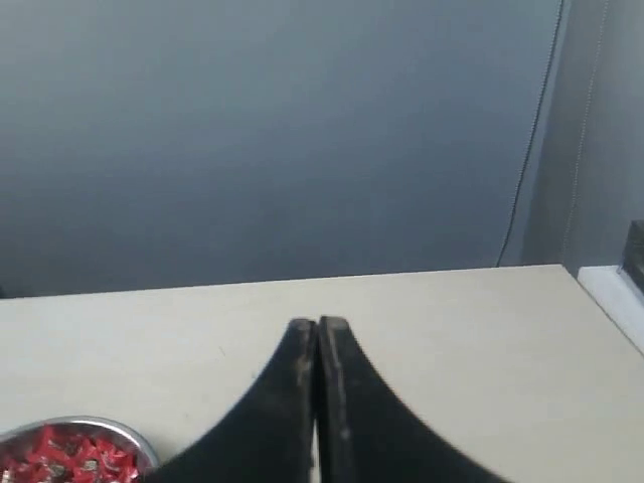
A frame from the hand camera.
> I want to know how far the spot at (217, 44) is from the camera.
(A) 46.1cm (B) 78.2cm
(B)
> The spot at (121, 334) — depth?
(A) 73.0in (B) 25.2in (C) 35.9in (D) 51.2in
(B)
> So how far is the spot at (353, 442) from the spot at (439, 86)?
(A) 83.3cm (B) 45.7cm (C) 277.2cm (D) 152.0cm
(A)
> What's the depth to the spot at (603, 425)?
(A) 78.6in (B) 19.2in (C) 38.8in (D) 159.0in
(B)
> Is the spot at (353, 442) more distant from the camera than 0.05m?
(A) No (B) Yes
(B)
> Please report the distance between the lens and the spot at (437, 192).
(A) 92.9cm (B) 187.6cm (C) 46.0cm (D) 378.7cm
(A)
